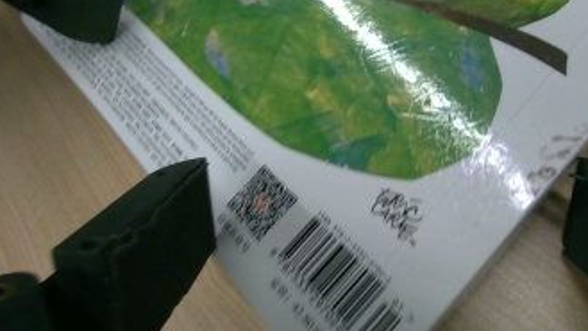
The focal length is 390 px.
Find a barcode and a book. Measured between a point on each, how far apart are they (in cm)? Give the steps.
Barcode: pixel (333, 271), depth ≈ 8.0 cm
Book: pixel (388, 74), depth ≈ 9.2 cm
Offset across the image ≈ 4.5 cm
Depth offset = 9.2 - 8.0 = 1.2 cm
Straight-line distance = √(offset across the image² + depth offset²) = √(4.5² + 1.2²) = 4.7 cm
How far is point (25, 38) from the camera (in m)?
0.20
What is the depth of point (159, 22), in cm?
12.7
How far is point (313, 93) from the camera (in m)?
0.10
